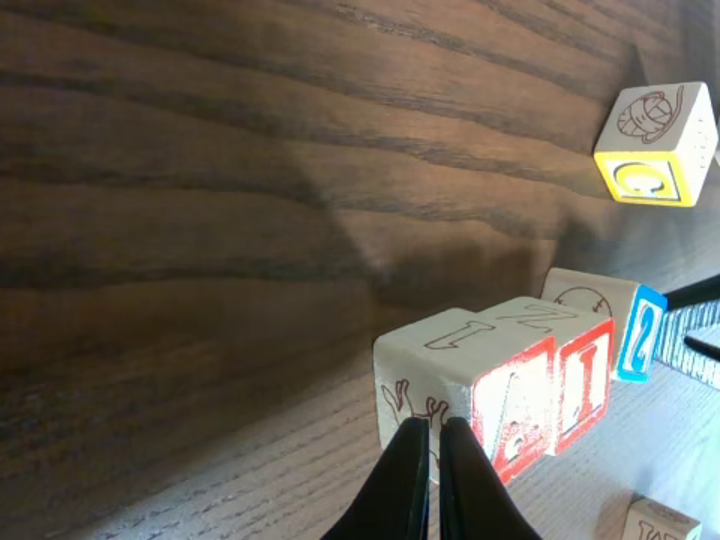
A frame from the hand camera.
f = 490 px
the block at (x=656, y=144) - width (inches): 1.7
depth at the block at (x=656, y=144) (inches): 6.1
